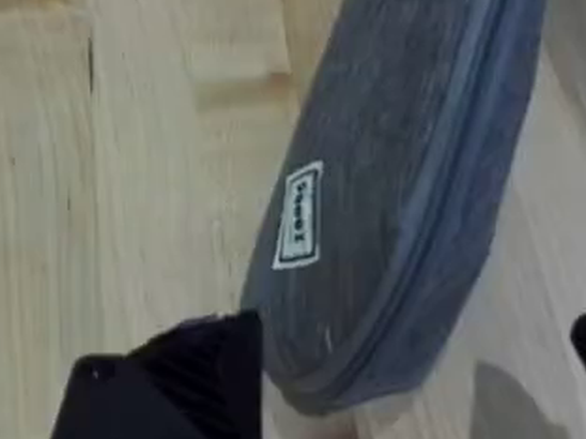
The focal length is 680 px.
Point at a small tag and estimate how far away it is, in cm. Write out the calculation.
Location: (297, 252)
Edge pixels: (295, 266), (311, 164)
Apparent size = sqrt((311 - 295)^2 + (266 - 164)^2) = 103 px
Physical size ≈ 3.7 cm
Depth = focal length * physical size / apparent size = 680 * 3.7 / 103 = 24.4 cm
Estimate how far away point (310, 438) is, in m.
0.26
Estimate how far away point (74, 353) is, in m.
0.26
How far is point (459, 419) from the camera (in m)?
0.26
